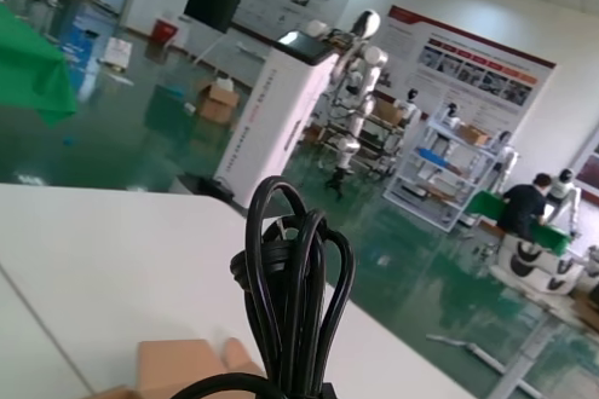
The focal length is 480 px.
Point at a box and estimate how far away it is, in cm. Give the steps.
Pixel: (217, 104)
Edge pixels: (199, 96), (233, 111)
Apparent span = sqrt((233 - 199)^2 + (111 - 96)^2) = 37 px
True span: about 47.4 cm
Depth = focal length * true span / apparent span = 480 * 47.4 / 37 = 614.9 cm
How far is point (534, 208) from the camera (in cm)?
506.7
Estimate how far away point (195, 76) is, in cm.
648.7
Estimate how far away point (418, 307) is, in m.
3.436
